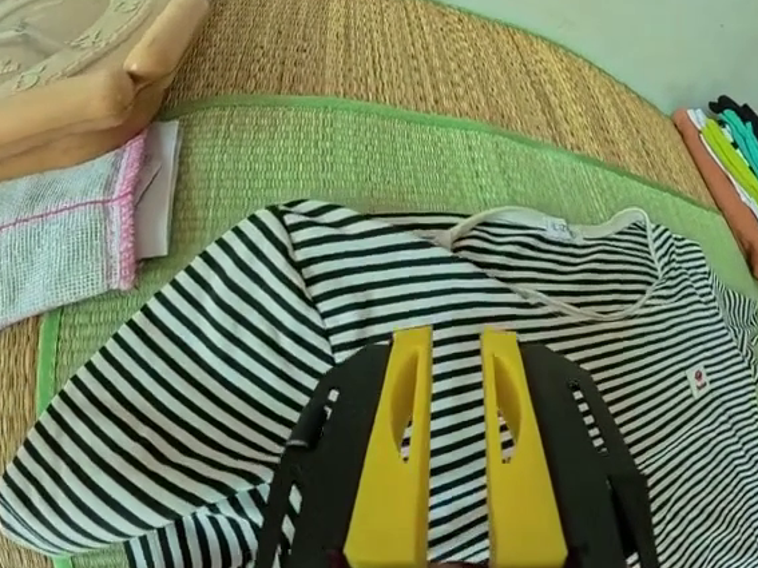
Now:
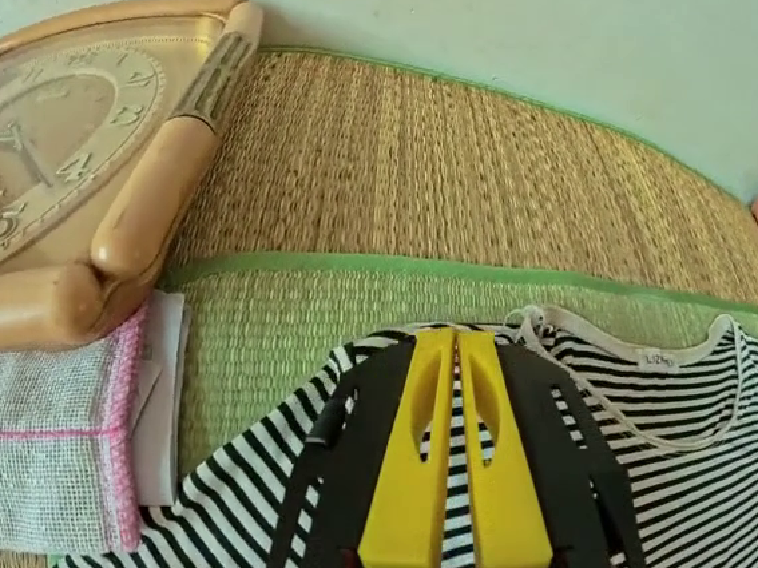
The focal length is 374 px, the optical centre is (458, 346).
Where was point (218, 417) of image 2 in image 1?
[205, 196]
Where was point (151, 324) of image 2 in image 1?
[151, 141]
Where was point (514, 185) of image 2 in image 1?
[440, 63]
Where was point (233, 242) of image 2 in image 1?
[214, 91]
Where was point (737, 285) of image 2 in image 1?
[648, 167]
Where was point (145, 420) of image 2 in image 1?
[147, 196]
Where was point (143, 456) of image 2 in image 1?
[145, 218]
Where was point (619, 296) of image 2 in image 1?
[531, 148]
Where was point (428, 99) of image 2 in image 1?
[368, 1]
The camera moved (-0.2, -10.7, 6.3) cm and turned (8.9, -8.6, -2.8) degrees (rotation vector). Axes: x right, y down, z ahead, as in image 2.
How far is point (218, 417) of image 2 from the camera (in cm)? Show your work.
Same point in image 1: (205, 196)
Lens distortion: too large to triangulate
Depth by eye ≈ 17.2 cm
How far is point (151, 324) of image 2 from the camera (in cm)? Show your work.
Same point in image 1: (151, 141)
Lens distortion: too large to triangulate
Depth by eye ≈ 17.0 cm
